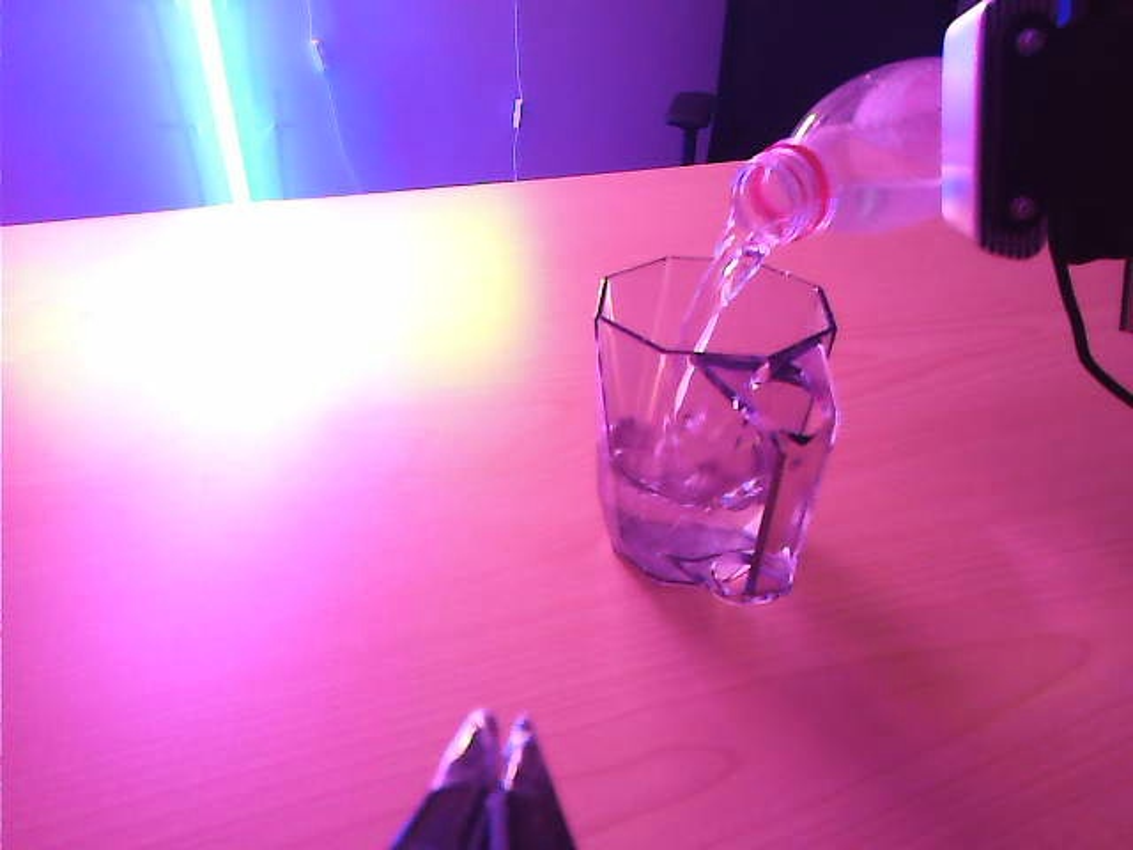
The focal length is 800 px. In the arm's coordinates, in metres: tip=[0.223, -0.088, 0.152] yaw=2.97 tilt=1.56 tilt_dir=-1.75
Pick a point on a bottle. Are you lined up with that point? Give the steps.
Bottle: pixel (855, 167)
Going straight down, the gripper lands: below the image
Offset right in the image ≈ 0.105 m
Offset up in the image ≈ 0.228 m
Image right, in the arm's axes = (cos(yaw), sin(yaw)) = (cos(2.97), sin(2.97)) = (-0.985, 0.171)
Image up, in the arm's axes = (-sin(yaw), cos(yaw)) = (-0.171, -0.985)
Move = offset right × image right + offset up × image up = 0.105 × (-0.985, 0.171) + 0.228 × (-0.171, -0.985) = (-0.142, -0.207) m
Goal = tip + move = (0.223, -0.088) + (-0.142, -0.207) = (0.081, -0.295) m
Distance to move = √((-0.142)² + (-0.207)²) = 0.251 m
Lined up (within 0.02 m)? 0.251 ≥ 0.02, so no
